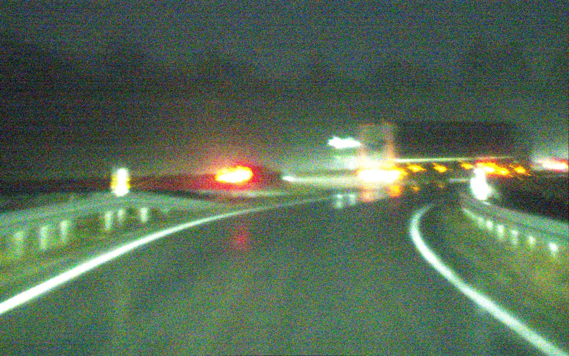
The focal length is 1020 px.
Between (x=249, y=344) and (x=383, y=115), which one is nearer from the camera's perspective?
(x=249, y=344)

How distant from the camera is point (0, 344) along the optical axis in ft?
27.0

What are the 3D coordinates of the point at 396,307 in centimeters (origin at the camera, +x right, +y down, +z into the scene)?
(118, 136, 1051)

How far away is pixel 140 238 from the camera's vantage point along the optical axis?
18.1 meters

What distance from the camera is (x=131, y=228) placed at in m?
21.1

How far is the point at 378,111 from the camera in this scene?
6208cm

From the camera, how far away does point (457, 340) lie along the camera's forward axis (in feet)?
29.0

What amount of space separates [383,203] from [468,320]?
5252cm

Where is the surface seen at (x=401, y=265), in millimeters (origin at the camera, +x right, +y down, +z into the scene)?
(1704, 1289, 14519)

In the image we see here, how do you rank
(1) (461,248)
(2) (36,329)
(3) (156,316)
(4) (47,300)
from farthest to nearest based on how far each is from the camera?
(1) (461,248) → (4) (47,300) → (3) (156,316) → (2) (36,329)

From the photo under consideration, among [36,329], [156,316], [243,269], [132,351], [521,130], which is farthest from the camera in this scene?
[521,130]

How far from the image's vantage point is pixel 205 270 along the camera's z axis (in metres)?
13.9

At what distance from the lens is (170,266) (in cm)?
1410

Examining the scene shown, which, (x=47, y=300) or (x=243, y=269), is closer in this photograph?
(x=47, y=300)

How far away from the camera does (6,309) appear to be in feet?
33.1

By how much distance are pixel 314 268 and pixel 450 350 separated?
5.70m

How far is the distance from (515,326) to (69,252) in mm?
8410

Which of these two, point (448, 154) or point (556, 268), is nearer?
point (556, 268)

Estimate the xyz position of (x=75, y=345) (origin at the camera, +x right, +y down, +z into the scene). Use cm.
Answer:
(-171, 140, 837)

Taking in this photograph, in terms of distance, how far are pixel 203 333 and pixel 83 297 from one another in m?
2.61

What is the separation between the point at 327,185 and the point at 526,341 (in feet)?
120

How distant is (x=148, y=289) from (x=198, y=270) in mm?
2133

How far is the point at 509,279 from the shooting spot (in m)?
12.5
